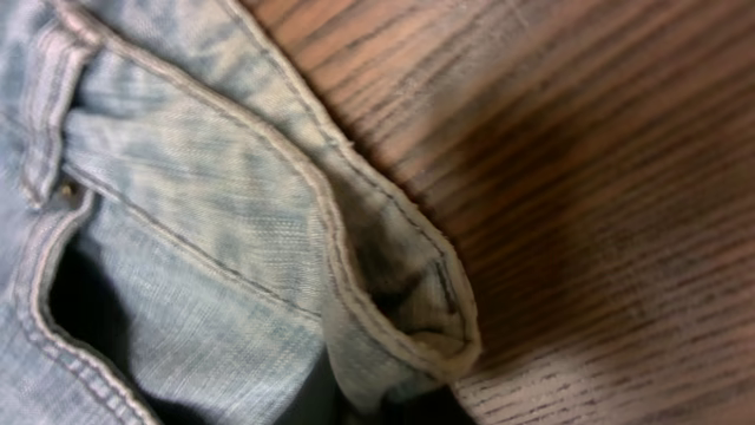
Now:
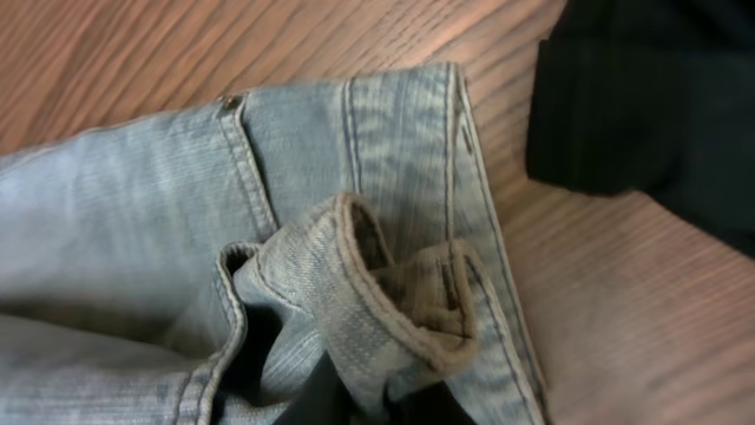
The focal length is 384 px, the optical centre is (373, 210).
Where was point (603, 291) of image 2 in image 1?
out of view
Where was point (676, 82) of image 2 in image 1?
out of view
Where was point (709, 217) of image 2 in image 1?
out of view
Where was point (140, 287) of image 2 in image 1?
out of view
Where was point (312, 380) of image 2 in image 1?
on the gripper
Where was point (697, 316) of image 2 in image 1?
out of view
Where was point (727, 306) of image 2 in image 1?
out of view
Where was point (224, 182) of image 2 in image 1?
out of view
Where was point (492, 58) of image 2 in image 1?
out of view
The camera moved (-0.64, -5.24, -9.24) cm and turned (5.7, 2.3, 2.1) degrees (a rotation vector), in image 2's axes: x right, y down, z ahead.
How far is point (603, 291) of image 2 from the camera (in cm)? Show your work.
Match in image 1: out of view, so can't triangulate
Depth by eye ~ 15.6 cm
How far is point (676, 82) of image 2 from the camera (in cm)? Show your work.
Match in image 1: out of view, so can't triangulate
Depth by eye ~ 11.5 cm
